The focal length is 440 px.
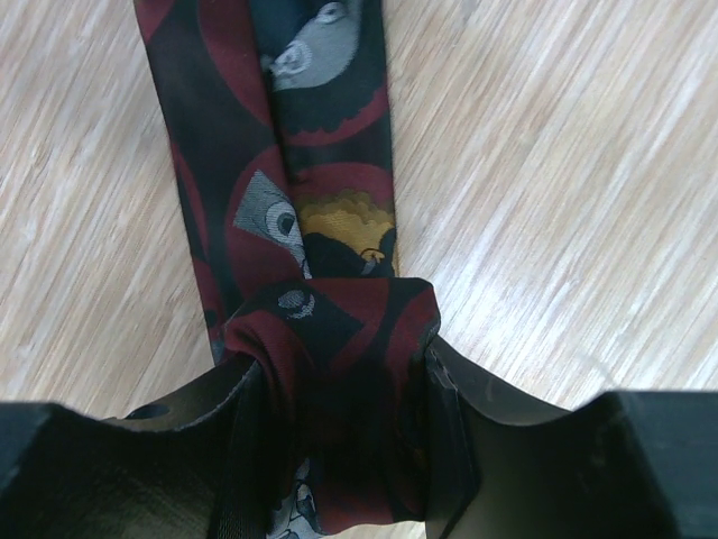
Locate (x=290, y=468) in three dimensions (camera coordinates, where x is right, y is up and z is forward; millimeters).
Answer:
(-17, -49, 109)

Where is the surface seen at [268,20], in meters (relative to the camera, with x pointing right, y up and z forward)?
(-0.029, 0.080, 0.140)

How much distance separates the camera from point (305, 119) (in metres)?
0.142

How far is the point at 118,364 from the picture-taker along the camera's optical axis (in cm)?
15.5

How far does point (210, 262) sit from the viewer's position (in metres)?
0.143

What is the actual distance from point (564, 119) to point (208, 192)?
0.122 meters

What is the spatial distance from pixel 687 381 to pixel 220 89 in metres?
0.192

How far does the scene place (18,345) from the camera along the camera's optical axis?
154 millimetres

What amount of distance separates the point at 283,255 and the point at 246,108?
0.157 ft

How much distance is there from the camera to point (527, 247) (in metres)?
0.154

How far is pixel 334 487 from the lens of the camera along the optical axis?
0.110 meters

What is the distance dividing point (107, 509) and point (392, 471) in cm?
7.7

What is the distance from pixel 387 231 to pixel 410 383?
0.185 feet

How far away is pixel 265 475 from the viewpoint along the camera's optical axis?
0.329 feet

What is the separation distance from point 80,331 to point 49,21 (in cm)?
10.3

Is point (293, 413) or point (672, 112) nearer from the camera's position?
point (293, 413)

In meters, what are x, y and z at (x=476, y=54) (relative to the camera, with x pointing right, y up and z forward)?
(0.039, 0.073, 0.147)

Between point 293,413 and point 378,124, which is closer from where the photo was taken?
point 293,413

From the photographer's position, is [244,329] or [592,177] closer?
[244,329]

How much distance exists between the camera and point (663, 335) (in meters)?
0.158

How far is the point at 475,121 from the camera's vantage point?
149mm
